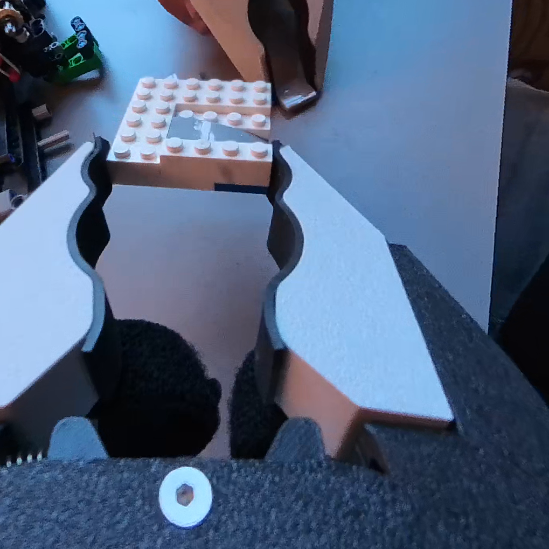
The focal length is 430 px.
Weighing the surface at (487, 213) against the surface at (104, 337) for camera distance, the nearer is the surface at (104, 337).
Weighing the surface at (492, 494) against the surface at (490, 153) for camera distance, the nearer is the surface at (492, 494).
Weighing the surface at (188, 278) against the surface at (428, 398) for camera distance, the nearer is the surface at (428, 398).
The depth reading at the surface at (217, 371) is 166 mm.
